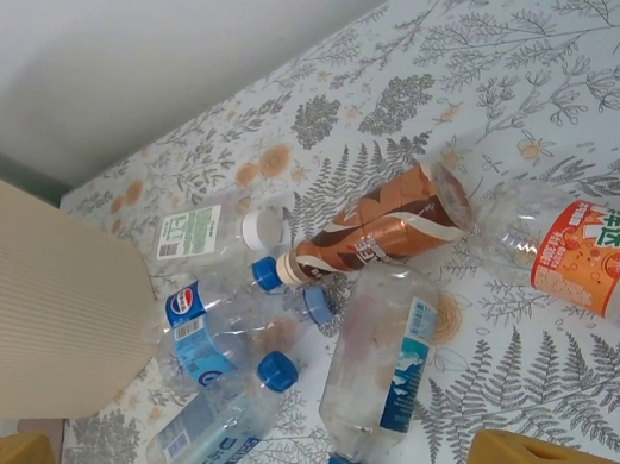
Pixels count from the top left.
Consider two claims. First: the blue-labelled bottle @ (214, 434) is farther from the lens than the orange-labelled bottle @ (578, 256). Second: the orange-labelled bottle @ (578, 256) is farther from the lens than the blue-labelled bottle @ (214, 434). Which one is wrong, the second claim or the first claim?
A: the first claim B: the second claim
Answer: B
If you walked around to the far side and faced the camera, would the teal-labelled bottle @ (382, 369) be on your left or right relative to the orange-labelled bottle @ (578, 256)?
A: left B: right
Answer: B
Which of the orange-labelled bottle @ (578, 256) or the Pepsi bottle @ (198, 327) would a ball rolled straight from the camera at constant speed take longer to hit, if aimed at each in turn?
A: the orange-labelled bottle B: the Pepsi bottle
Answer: B
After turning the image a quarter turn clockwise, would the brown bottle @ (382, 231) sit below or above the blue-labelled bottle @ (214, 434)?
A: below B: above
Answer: A
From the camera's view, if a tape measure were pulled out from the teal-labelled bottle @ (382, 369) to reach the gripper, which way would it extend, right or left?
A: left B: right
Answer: A
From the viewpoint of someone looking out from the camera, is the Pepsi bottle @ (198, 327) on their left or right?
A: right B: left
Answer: B
